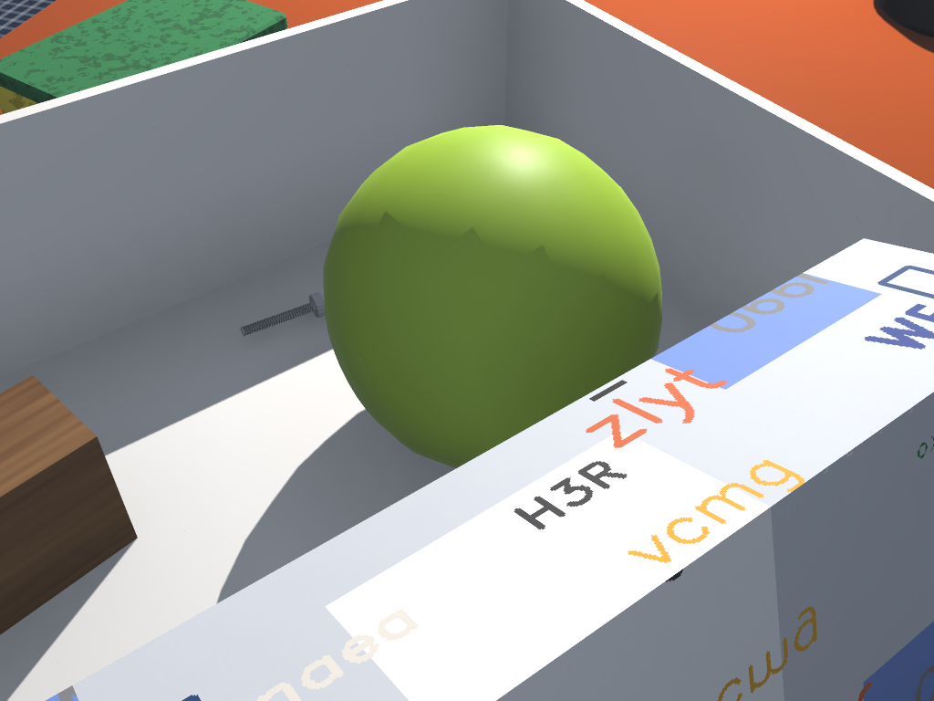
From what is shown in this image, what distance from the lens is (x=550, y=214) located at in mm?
196

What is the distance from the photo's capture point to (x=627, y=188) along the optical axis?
0.291 metres

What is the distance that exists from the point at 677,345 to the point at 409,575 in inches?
2.60

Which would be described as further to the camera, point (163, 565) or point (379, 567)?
point (163, 565)

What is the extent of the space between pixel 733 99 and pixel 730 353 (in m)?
0.107

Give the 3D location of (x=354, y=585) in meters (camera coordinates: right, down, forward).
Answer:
(-0.015, 0.031, 0.127)

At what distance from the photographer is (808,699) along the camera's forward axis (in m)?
0.144

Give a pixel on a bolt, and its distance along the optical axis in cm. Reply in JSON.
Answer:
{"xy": [288, 315], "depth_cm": 28.2}

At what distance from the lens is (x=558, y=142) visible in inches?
8.55

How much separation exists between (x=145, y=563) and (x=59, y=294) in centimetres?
8.5

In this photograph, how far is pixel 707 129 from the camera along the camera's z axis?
0.254 m

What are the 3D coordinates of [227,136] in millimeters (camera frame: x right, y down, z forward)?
(-67, -60, 269)

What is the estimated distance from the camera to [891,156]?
35.7 centimetres

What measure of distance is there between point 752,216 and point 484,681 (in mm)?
178

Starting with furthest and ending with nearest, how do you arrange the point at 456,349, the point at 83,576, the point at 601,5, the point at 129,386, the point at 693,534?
the point at 601,5
the point at 129,386
the point at 83,576
the point at 456,349
the point at 693,534

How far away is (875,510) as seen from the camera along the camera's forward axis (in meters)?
0.139

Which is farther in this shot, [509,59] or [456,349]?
[509,59]

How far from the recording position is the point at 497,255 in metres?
0.191
